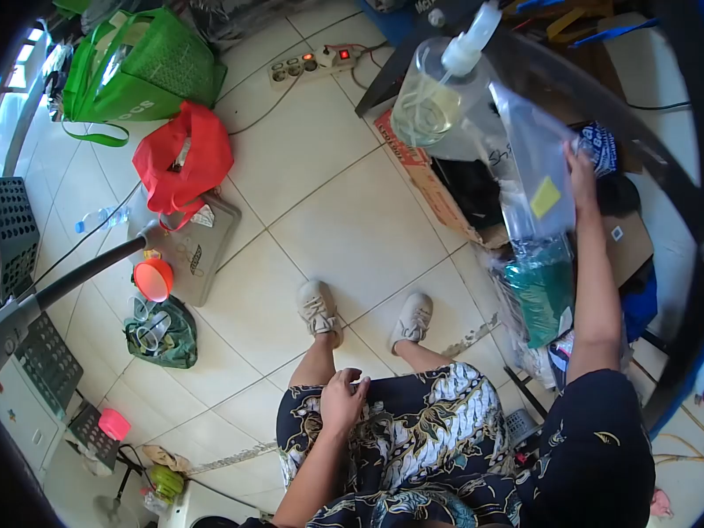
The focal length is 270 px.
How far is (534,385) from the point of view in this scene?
2.804ft

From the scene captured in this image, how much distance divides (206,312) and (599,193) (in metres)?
1.31

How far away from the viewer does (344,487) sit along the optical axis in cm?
32.8

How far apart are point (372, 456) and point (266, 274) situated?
0.58 meters

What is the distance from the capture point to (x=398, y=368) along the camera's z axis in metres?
0.93

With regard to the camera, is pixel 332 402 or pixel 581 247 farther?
pixel 332 402

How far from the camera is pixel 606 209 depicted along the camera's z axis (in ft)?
1.68

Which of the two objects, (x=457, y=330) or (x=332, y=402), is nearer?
(x=332, y=402)

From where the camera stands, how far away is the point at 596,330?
237mm

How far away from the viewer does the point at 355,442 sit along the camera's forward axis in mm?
417

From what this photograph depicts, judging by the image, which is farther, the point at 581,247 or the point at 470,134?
the point at 470,134

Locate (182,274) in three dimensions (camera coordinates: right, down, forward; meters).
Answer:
(-0.523, 0.039, 0.715)

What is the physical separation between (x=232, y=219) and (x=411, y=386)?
606 millimetres

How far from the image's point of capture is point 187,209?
0.63 metres

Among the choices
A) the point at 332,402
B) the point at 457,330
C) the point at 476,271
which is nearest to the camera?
the point at 332,402

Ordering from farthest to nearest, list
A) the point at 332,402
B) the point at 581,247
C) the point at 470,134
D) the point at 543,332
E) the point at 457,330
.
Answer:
the point at 457,330, the point at 543,332, the point at 470,134, the point at 332,402, the point at 581,247

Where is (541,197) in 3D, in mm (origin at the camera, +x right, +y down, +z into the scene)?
(267, -92, 305)

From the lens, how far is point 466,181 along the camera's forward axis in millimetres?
577

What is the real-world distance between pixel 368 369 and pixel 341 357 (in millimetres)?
118

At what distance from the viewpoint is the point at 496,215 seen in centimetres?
58.0

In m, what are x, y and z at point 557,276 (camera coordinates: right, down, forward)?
(0.474, 0.035, 0.494)

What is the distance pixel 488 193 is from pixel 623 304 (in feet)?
1.72

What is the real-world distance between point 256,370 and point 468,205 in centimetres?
89.3
